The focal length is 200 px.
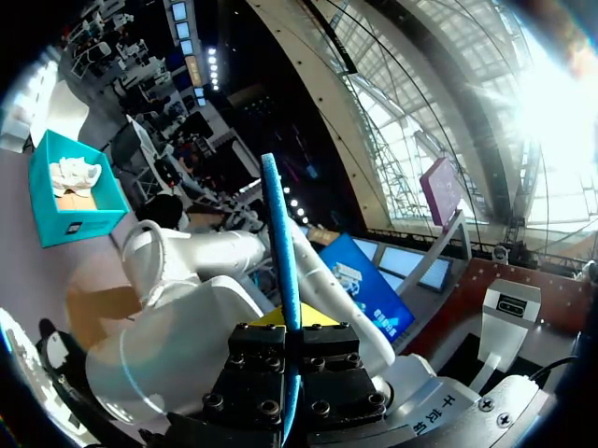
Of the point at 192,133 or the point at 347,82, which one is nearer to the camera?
the point at 347,82

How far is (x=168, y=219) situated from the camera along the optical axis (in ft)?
4.68

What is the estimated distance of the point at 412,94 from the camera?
2898mm

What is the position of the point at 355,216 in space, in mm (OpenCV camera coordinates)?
(1789, -383, 5900)

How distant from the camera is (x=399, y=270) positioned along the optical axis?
3.01m

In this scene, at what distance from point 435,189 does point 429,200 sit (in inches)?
5.33

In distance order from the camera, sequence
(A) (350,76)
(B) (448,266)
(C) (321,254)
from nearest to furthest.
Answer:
(C) (321,254)
(B) (448,266)
(A) (350,76)

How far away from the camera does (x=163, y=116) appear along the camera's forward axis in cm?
371.0

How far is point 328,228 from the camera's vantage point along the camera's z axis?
19.285 feet

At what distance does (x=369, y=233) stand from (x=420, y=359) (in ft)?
18.73

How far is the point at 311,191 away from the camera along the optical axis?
18.559ft

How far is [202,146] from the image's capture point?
4.42 meters

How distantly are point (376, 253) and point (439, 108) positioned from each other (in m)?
3.28

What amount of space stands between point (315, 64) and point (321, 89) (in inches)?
28.21

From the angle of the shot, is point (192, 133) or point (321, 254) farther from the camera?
point (192, 133)

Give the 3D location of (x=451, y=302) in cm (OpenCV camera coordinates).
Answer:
(192.5, 92.8, 177.8)

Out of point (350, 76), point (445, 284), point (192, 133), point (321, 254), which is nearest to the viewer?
point (321, 254)

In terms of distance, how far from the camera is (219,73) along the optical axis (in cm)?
399.6

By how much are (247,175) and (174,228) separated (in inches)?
143.04

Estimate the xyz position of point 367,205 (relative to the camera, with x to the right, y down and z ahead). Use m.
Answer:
(2.048, -0.663, 5.489)

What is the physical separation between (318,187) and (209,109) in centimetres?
388.7

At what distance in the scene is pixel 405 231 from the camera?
15.395 ft

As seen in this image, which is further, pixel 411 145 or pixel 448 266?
pixel 411 145
